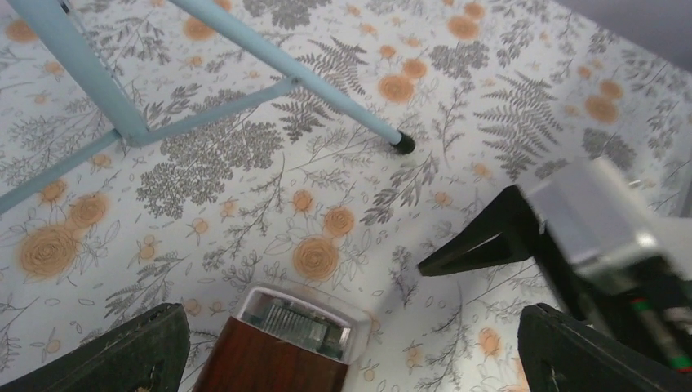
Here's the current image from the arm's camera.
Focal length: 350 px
Which is farther away in this picture, pixel <168, 57> or pixel <183, 210>? pixel <168, 57>
Estimate depth: pixel <283, 220>. Round it. 32 cm
Given pixel <485, 233> and pixel <638, 65>, return the one closer to the camera. pixel <485, 233>
Along the viewing direction, how far away is pixel <410, 209>? Round it. 34 cm
need distance pixel <410, 209> to pixel <638, 65>
Round it. 39 cm
How far off is pixel <446, 252> from whoever took this picture? Round it. 22 cm
